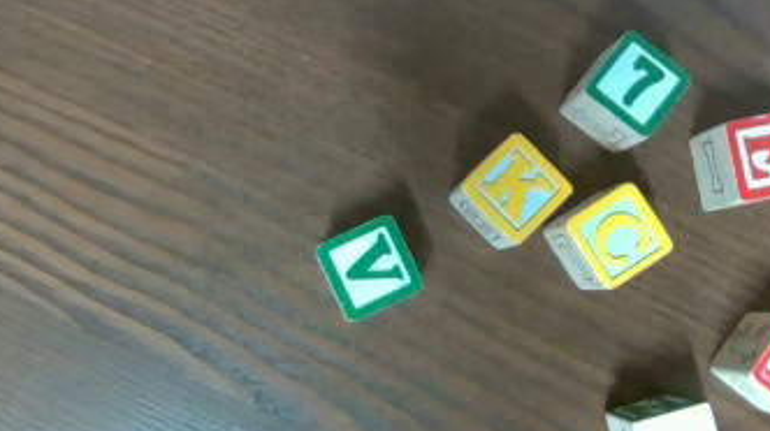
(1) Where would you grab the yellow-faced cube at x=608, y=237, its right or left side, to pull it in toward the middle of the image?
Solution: Left
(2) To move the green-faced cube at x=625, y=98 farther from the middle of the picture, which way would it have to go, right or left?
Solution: Right
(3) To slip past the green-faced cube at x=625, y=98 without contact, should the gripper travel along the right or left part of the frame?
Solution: Left
